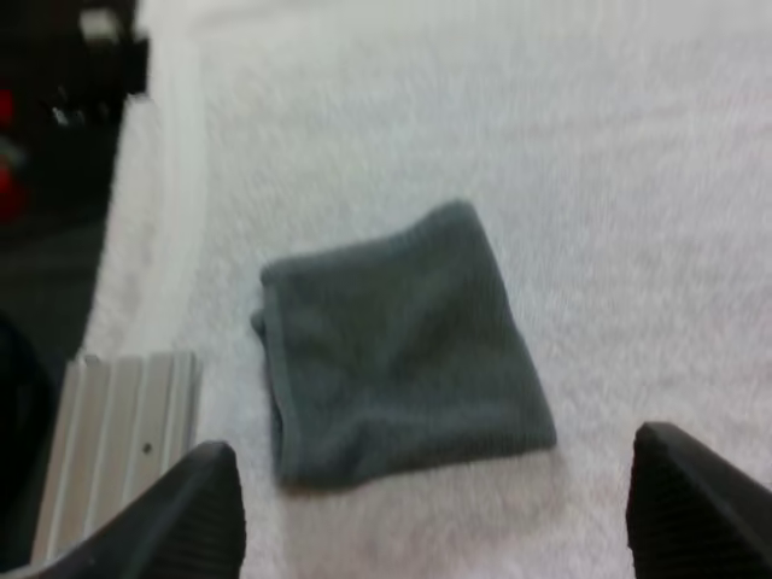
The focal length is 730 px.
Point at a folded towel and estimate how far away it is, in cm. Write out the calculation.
Position in the image: (397, 350)
Edges: (265, 372), (514, 322)
Size in pixels = √((514 − 265)² + (372 − 322)²) = 254 px
True size ≈ 13.8 cm
Distance = focal length × true size ÷ size in pixels = 730 × 13.8 ÷ 254 = 39.7 cm
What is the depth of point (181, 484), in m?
0.086
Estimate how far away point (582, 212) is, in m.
0.458
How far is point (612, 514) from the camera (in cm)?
36.7
